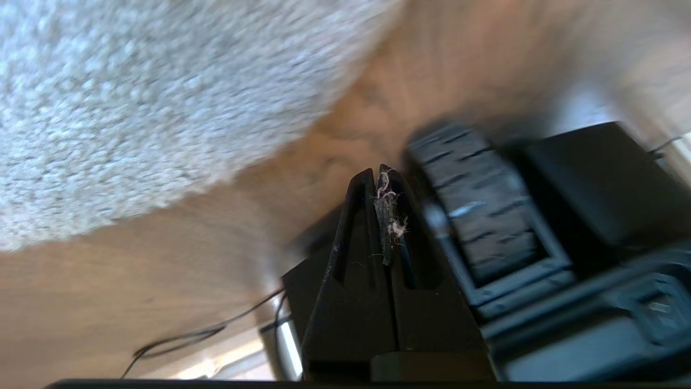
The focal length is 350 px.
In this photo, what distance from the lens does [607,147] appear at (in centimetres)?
34.6

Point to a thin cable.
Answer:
(205,335)
